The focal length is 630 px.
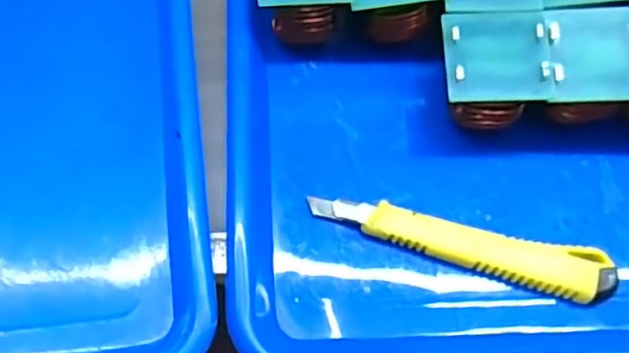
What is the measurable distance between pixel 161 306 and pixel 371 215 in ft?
0.339

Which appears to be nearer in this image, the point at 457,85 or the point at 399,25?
the point at 457,85

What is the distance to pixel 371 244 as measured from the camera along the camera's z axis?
0.968 ft

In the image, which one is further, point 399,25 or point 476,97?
point 399,25

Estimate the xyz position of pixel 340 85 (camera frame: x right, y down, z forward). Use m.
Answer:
(0.013, -0.049, 0.332)

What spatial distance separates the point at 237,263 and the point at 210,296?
18 millimetres

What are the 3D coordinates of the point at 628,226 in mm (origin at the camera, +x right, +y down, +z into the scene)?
(147, 23, 308)

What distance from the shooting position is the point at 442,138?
31.9 centimetres

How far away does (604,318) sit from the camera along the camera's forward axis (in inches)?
11.32

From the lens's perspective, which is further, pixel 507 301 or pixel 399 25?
pixel 399 25

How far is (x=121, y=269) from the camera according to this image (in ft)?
0.928

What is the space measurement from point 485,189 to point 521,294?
0.052 m

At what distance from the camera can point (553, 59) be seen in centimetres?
29.3

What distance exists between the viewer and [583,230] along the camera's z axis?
30.6 centimetres

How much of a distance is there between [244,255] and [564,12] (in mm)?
186

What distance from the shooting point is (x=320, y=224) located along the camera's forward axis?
29.8 centimetres

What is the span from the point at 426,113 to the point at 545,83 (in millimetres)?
60

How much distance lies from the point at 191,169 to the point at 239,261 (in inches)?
1.86

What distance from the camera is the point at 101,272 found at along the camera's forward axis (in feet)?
0.928

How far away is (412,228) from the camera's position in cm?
29.0

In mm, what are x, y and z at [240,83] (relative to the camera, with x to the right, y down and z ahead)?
(-36, -45, 298)
